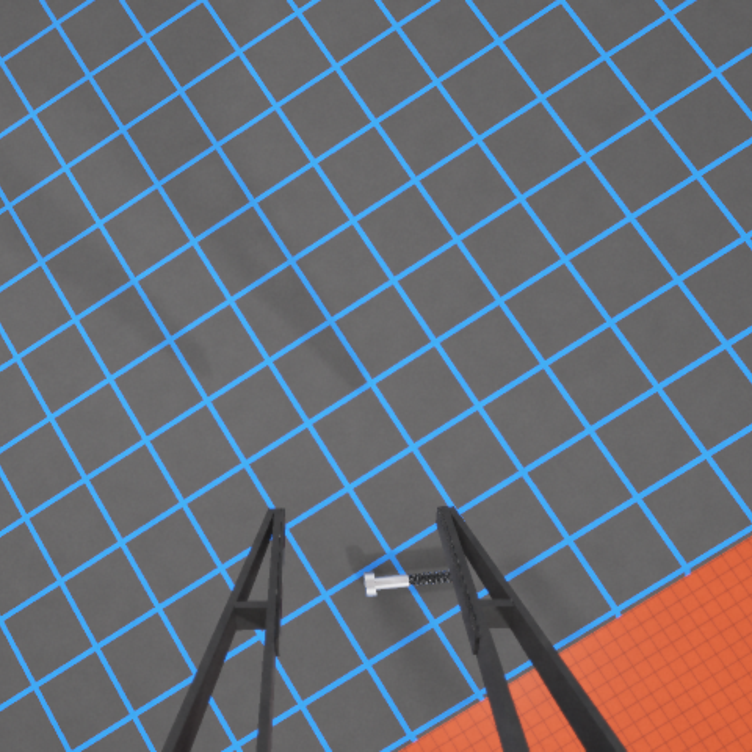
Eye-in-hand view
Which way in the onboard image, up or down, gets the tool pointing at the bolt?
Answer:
down
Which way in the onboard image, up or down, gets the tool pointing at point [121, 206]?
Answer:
up
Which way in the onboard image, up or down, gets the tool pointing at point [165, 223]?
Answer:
up
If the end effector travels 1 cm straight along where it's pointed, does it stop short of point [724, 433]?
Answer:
Yes.
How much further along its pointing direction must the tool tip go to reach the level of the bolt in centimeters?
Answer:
0.6
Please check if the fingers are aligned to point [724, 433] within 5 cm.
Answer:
No.
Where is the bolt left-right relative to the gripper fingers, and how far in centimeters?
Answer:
right by 1.1
